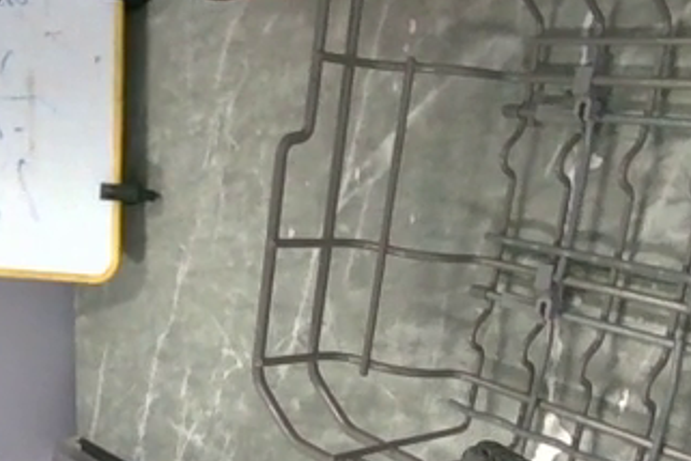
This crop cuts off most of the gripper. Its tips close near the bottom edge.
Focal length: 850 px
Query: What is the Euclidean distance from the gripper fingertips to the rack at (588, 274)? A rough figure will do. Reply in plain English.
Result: I estimate 270 mm.
